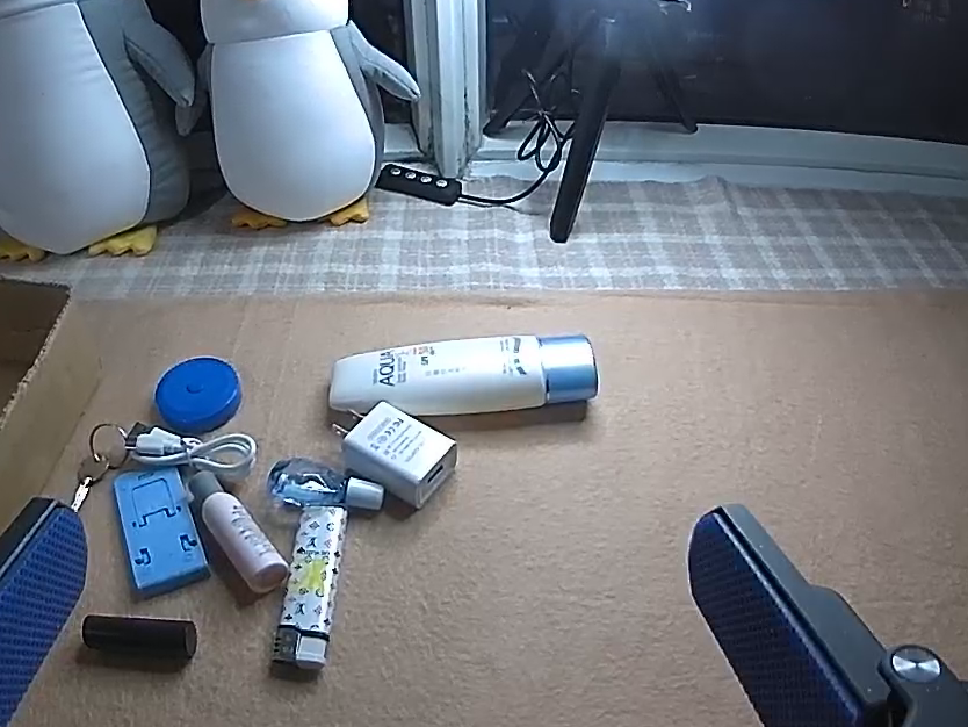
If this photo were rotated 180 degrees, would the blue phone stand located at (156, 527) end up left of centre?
no
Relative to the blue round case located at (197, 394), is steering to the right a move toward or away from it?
away from
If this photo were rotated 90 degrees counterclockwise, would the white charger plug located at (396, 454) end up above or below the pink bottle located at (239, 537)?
above
